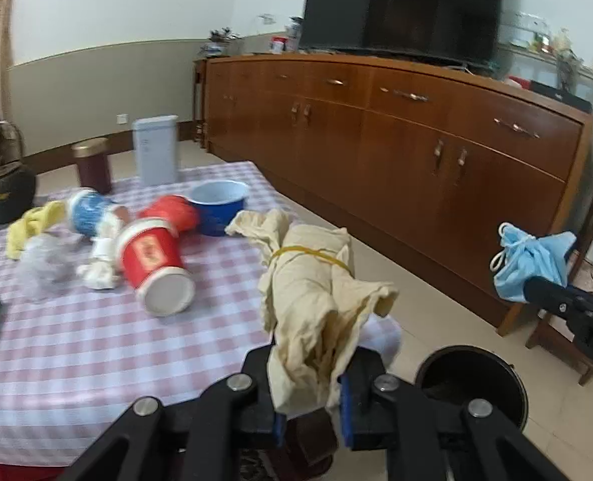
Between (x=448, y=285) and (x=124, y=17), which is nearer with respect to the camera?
(x=448, y=285)

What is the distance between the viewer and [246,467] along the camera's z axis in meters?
0.419

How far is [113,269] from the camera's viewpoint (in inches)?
11.29

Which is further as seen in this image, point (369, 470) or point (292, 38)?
point (292, 38)

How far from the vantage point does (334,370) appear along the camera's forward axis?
87mm

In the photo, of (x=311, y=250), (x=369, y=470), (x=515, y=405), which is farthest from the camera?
(x=369, y=470)

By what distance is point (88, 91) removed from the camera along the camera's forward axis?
1842 millimetres

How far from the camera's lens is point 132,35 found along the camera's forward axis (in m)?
1.827

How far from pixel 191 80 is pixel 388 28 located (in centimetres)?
189.1

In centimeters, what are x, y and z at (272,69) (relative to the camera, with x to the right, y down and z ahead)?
(-13.3, -89.5, 142.4)

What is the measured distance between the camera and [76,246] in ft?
1.131

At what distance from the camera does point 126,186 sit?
52.8 centimetres

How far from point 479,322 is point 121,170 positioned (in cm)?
228.5

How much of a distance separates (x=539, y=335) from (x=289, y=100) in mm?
1460

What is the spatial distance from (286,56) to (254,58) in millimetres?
293

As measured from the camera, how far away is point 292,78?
4.375 feet

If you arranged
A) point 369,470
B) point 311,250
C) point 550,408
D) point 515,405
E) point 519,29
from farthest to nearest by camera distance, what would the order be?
point 519,29 > point 550,408 > point 369,470 > point 515,405 > point 311,250

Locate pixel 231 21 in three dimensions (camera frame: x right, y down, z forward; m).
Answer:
(-0.632, -2.033, 2.263)

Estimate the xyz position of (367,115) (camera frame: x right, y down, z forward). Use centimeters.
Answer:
(26.4, -47.6, 107.4)

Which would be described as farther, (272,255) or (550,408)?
(550,408)

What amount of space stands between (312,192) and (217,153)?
1081 mm

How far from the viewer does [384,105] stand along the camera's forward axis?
3.277ft

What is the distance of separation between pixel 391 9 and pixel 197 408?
155.1 cm
